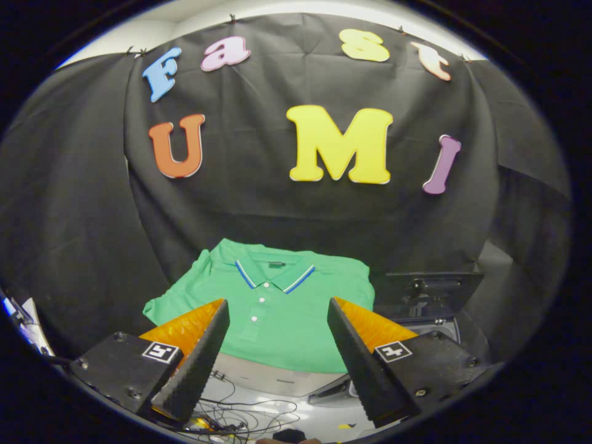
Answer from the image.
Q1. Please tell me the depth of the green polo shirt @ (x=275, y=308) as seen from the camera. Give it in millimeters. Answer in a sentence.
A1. The camera is 306 millimeters from the green polo shirt @ (x=275, y=308).

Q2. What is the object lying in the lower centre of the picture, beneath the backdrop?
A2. It is a green polo shirt.

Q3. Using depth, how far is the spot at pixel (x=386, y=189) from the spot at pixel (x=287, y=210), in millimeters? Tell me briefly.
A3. 421 millimeters

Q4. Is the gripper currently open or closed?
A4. It is open.

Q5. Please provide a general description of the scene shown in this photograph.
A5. A green polo shirt with blue and white trim on its collar lies in front of a black cloth backdrop, with two dark gripper fingers with orange parts in the foreground. Colourful letters on the backdrop read "Fast" and "UMI". Some cables are visible at the bottom of the view.

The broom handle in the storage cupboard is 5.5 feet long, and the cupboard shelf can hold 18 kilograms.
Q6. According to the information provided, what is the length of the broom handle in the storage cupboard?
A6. The broom handle is stated to be 5.5 feet long.

